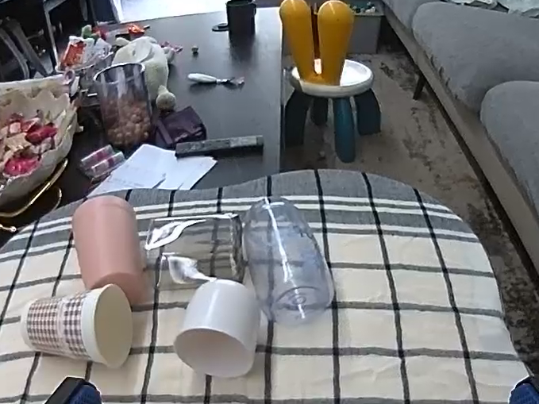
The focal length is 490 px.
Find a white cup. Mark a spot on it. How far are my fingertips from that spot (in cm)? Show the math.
Where the fingertips would meet: pixel (309, 375), depth ≈ 12.9 cm
White cup: pixel (216, 342), depth ≈ 38.1 cm
Ahead = object depth − fingertip depth = 38.1 − 12.9 = 25.2 cm
Right of the fingertips ≈ -7.2 cm
Down from the fingertips ≈ 4.4 cm
Total distance = √(ahead² + right² + down²) = √(25.2² + (-7.2)² + 4.4²) = 26.6 cm
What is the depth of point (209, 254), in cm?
52.5
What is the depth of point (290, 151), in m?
1.618
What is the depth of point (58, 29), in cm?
254.1
